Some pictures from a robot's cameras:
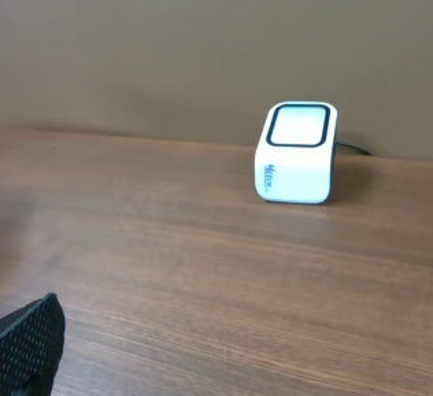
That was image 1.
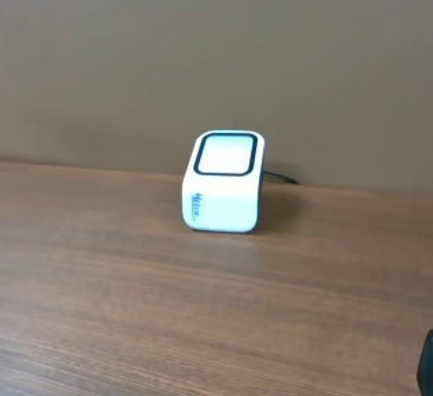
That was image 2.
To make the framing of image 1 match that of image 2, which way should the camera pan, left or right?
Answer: right
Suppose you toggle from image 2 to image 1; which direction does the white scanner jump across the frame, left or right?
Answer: right
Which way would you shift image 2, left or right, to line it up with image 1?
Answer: right
